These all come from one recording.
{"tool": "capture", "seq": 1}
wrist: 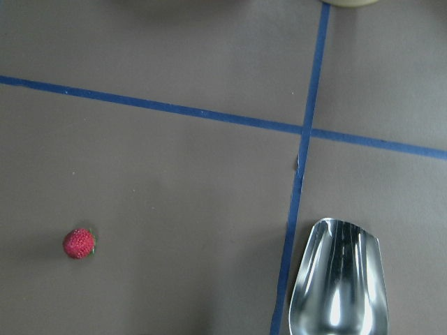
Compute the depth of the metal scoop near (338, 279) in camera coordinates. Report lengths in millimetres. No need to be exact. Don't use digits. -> three hundred thirty-five millimetres
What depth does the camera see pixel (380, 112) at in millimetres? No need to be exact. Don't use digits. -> three hundred seventy-two millimetres
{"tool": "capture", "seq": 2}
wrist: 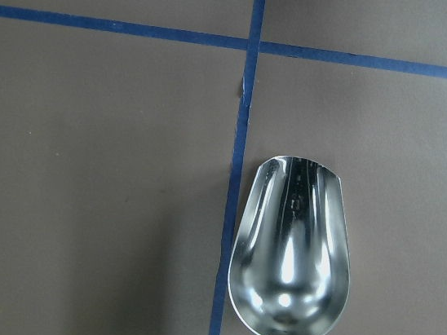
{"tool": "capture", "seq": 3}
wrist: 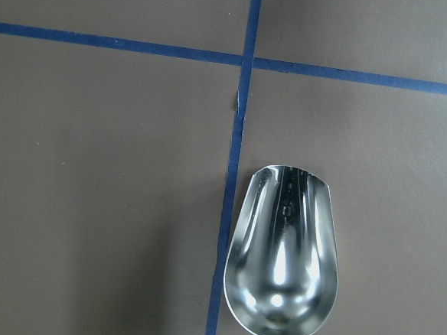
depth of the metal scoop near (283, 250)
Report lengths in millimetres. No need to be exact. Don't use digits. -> three hundred fifteen millimetres
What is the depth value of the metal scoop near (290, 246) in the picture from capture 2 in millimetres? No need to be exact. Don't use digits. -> three hundred sixteen millimetres
